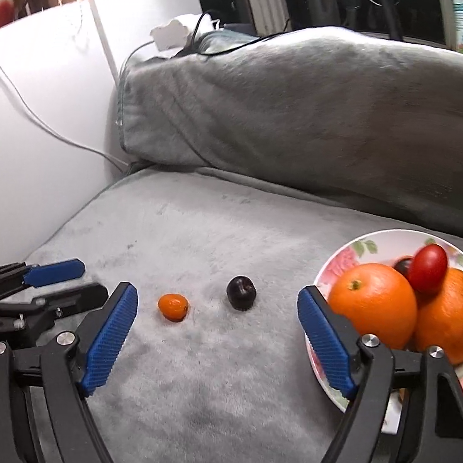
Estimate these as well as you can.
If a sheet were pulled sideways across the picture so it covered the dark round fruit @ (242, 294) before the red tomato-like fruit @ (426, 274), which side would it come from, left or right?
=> Left
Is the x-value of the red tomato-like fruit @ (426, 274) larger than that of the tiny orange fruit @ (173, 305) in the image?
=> Yes
